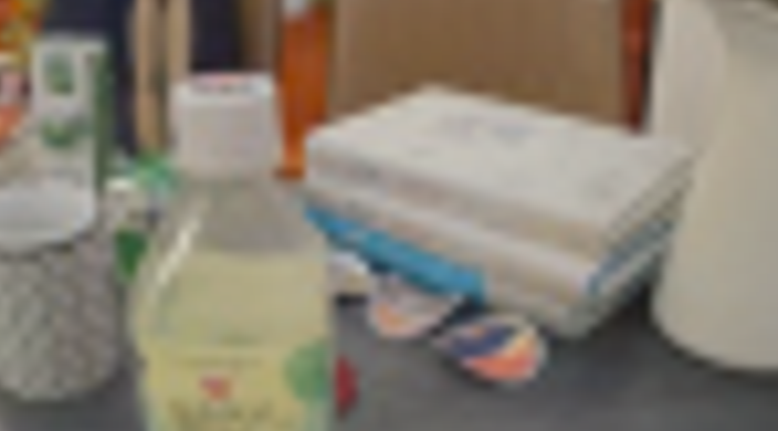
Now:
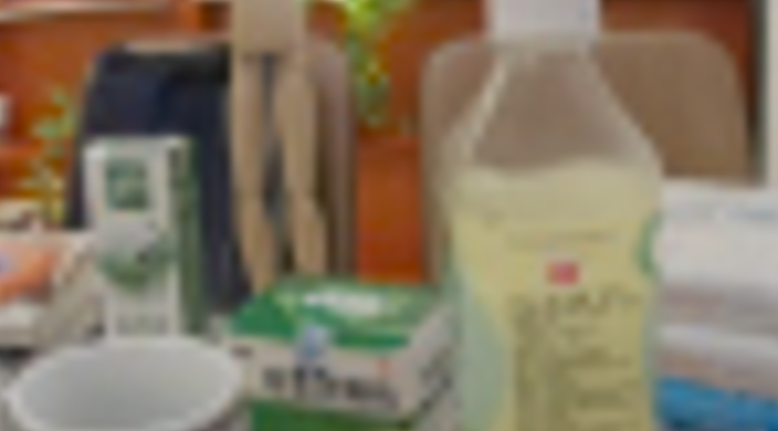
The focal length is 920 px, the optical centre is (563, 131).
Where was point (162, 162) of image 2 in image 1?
[82, 63]
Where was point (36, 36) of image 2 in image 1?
out of view
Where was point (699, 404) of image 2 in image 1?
[423, 265]
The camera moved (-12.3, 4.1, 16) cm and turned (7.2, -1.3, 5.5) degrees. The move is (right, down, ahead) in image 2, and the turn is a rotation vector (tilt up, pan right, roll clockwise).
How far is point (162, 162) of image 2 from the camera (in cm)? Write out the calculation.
Same point in image 1: (82, 63)
Lens distortion: too large to triangulate
Depth ≈ 44.9 cm
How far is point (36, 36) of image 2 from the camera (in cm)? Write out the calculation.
Same point in image 1: out of view, so can't triangulate
Depth ≈ 242.6 cm
